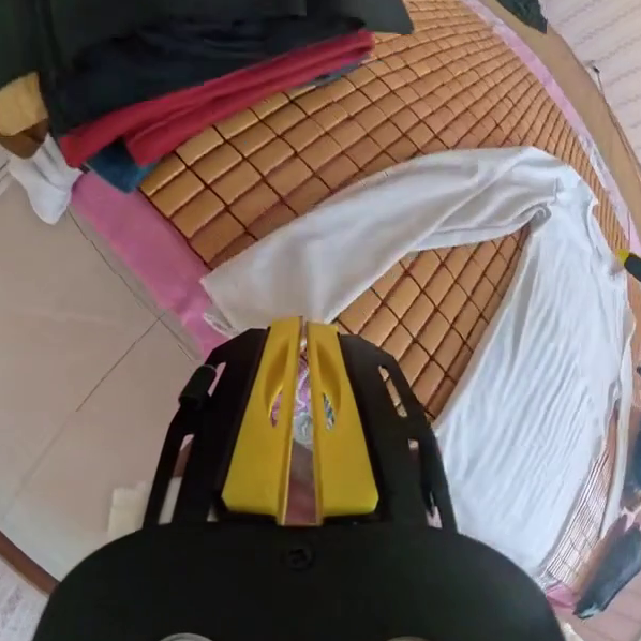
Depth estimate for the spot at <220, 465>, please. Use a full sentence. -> The image puts the spot at <220, 465> at a depth of 2.6 inches.
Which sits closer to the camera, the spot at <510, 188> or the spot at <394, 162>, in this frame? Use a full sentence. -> Checking the spot at <510, 188> against the spot at <394, 162>, the one with less depth is the spot at <394, 162>.
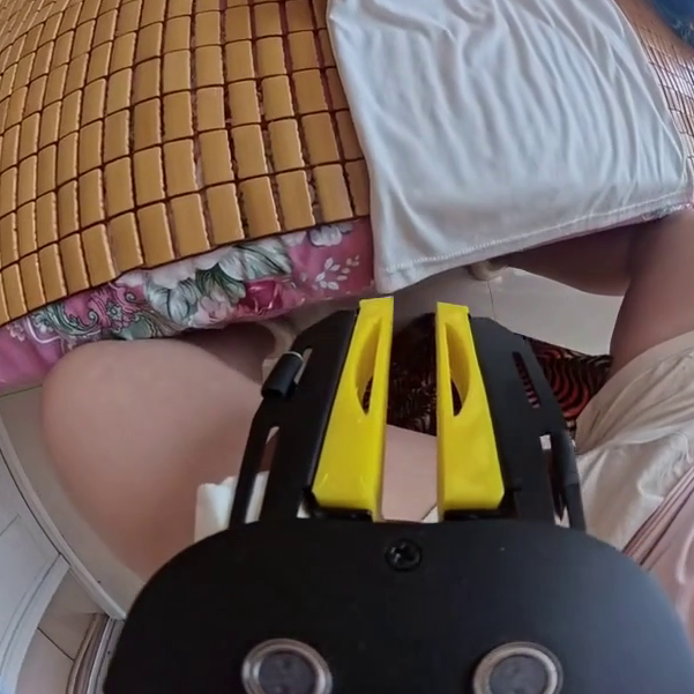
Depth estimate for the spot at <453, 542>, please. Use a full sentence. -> The image puts the spot at <453, 542> at a depth of 2.0 inches.
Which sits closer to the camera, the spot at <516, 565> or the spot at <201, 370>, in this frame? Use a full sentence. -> Checking the spot at <516, 565> against the spot at <201, 370>, the one with less depth is the spot at <516, 565>.
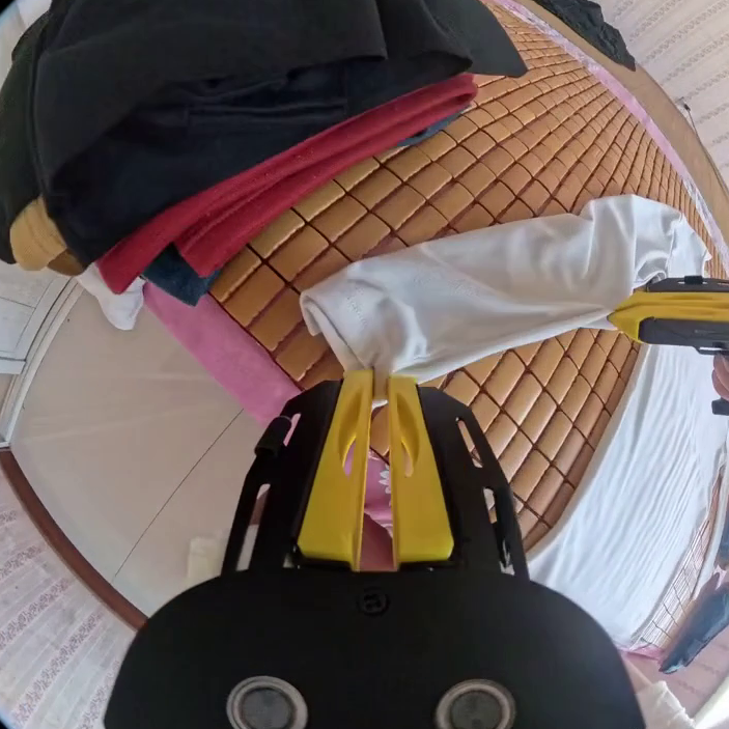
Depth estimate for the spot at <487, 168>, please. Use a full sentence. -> The image puts the spot at <487, 168> at a depth of 7.9 inches.
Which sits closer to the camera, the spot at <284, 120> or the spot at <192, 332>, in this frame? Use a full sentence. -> Checking the spot at <284, 120> against the spot at <192, 332>, the one with less depth is the spot at <284, 120>.
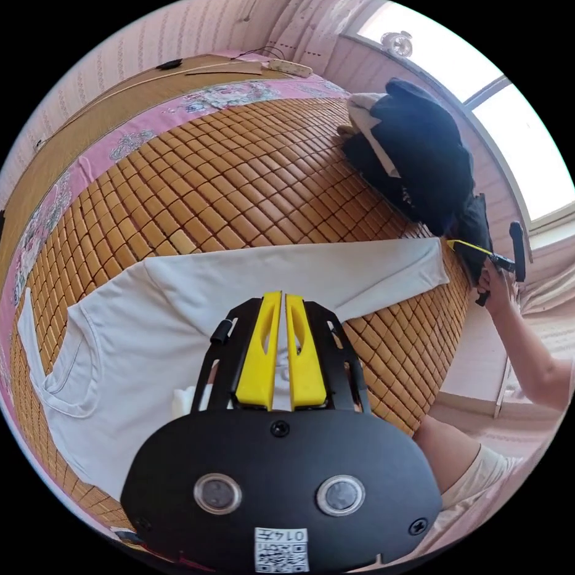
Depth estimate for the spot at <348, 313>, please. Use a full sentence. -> The image puts the spot at <348, 313> at a depth of 10.3 inches.
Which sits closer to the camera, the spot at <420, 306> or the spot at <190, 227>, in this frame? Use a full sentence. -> Checking the spot at <420, 306> against the spot at <190, 227>, the one with less depth is the spot at <190, 227>.
